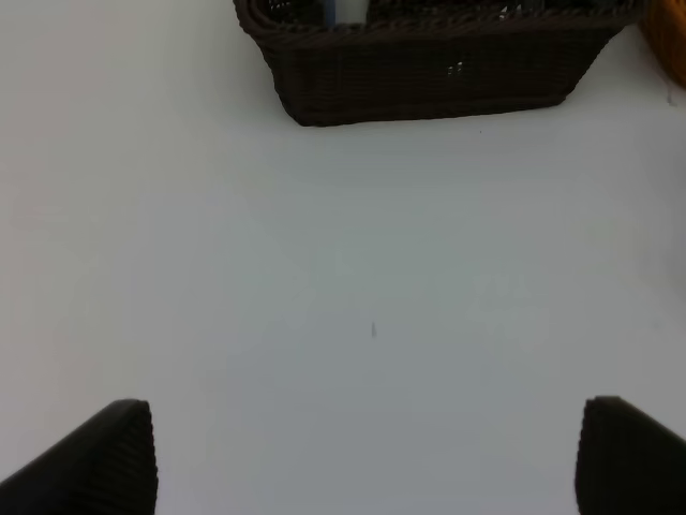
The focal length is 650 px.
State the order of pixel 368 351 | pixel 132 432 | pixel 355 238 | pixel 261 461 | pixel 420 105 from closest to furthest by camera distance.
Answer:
pixel 132 432
pixel 261 461
pixel 368 351
pixel 355 238
pixel 420 105

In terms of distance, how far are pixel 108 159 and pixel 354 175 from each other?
0.189m

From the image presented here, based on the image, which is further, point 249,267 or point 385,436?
point 249,267

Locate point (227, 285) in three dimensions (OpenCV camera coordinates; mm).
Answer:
(-82, 16, 441)

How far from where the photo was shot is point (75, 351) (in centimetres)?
40.9

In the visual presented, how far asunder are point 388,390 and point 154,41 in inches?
15.24

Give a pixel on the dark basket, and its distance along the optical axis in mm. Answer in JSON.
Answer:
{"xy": [429, 74], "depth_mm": 495}

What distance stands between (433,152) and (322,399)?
229mm

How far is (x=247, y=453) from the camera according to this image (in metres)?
0.376

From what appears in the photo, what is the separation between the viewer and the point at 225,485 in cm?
36.5

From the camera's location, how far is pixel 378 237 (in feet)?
1.542

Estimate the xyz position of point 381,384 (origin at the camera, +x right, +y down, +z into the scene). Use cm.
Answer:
(2.0, 7.6, 40.4)

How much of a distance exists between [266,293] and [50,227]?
16.3cm

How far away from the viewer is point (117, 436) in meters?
0.106

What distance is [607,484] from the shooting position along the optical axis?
0.109 m

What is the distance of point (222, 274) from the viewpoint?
447 millimetres

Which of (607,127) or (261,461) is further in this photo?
(607,127)

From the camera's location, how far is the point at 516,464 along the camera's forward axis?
1.241ft
